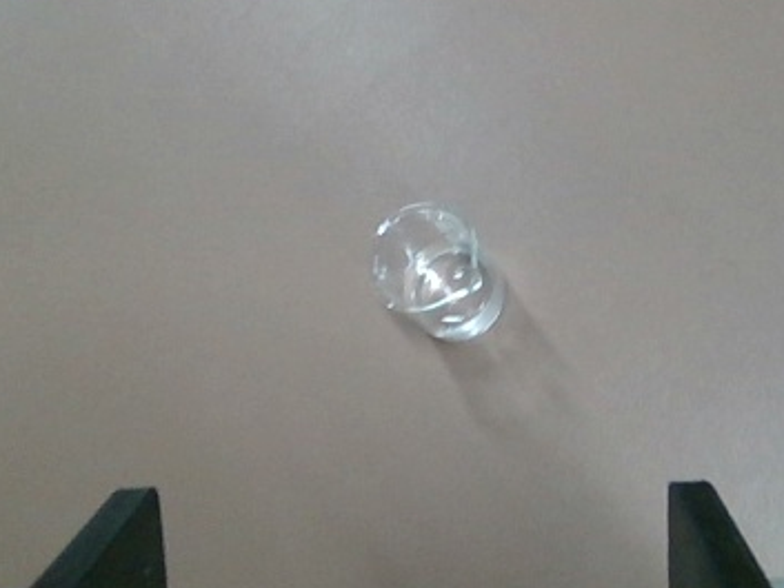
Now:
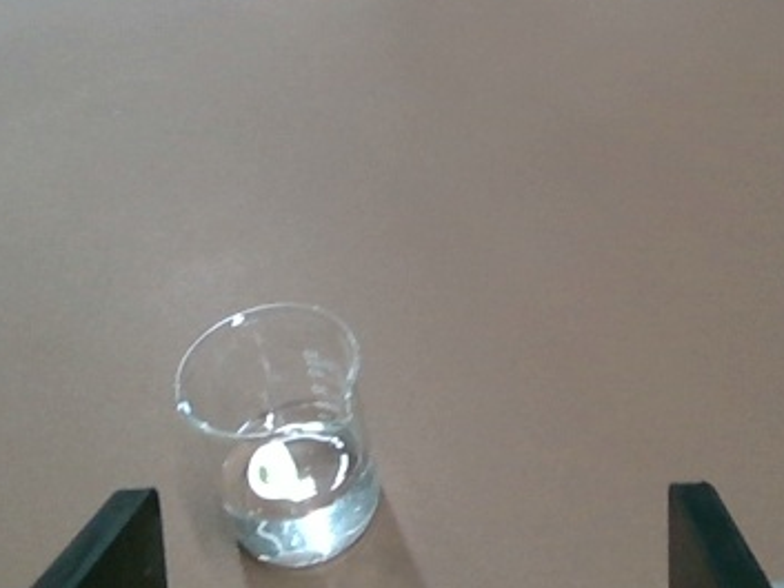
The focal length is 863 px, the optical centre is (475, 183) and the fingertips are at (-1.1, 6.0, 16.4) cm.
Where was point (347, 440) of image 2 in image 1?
[480, 270]
